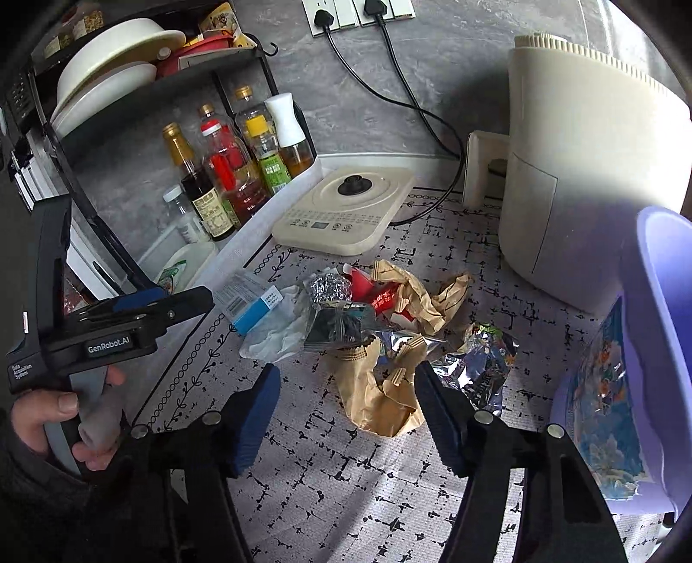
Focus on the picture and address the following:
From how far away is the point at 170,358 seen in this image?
300 mm

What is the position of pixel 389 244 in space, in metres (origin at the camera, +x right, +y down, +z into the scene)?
(0.057, -0.069, 0.340)

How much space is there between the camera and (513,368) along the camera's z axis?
0.20 meters

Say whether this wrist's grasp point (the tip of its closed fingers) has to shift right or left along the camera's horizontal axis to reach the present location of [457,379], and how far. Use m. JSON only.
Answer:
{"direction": "right", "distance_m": 0.086}

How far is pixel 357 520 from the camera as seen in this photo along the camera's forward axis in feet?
0.49

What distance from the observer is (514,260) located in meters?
0.25

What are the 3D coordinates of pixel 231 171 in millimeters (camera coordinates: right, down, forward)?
(-187, -206, 372)

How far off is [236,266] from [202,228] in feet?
0.52

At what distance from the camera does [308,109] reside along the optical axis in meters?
0.42

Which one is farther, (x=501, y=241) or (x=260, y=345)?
(x=501, y=241)

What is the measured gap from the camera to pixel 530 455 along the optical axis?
0.188ft

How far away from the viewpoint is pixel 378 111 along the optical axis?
14.58 inches

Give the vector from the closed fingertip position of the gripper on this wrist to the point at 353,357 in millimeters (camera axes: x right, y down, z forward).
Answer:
(4, 5, 48)

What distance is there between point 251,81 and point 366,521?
68.8 cm

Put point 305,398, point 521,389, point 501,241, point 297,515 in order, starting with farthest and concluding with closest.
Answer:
point 501,241, point 305,398, point 521,389, point 297,515

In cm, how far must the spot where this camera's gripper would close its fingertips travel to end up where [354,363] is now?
4.8

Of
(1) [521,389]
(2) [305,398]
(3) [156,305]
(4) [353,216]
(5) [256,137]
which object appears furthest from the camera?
(5) [256,137]

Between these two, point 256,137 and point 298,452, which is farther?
point 256,137

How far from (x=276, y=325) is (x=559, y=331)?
0.30 m

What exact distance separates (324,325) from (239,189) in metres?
0.32

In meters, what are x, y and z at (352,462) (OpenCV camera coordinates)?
(0.005, 0.131, 0.182)

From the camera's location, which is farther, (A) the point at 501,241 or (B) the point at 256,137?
(B) the point at 256,137

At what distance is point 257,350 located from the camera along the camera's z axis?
24.3cm

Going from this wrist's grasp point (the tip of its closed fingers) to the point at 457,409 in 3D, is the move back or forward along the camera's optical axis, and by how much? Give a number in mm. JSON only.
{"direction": "back", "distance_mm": 48}

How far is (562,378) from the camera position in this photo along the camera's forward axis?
0.17 metres

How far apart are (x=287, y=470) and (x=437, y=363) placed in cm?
15.4

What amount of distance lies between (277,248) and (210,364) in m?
0.20
